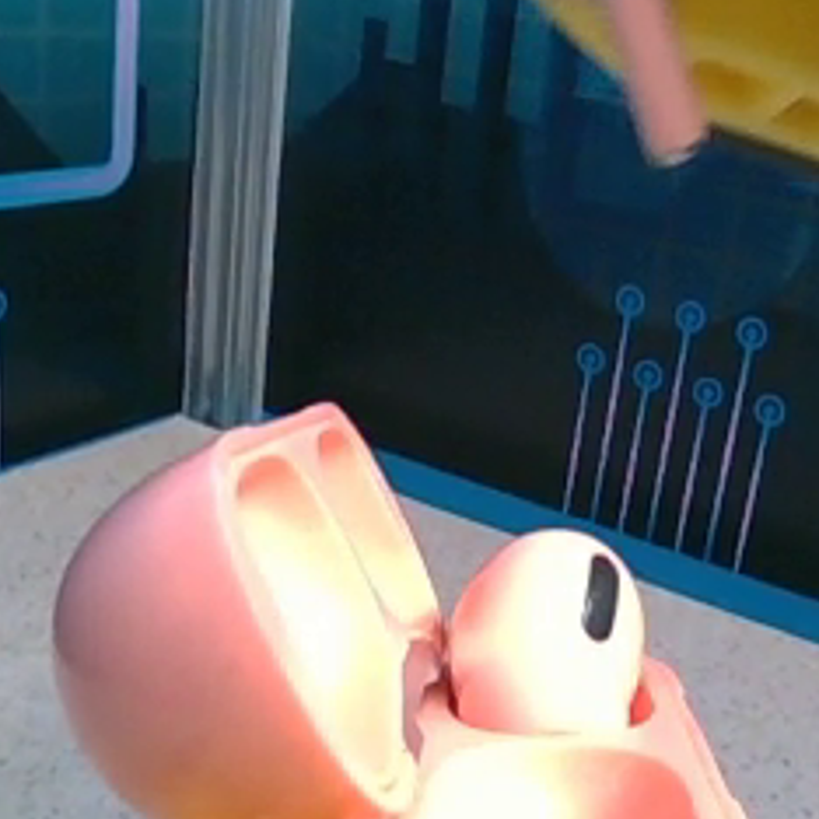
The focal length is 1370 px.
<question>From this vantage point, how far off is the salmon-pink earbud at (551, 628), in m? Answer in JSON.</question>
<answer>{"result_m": 0.084}</answer>
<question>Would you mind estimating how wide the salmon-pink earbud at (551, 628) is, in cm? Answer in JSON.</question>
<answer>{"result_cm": 1.2}</answer>
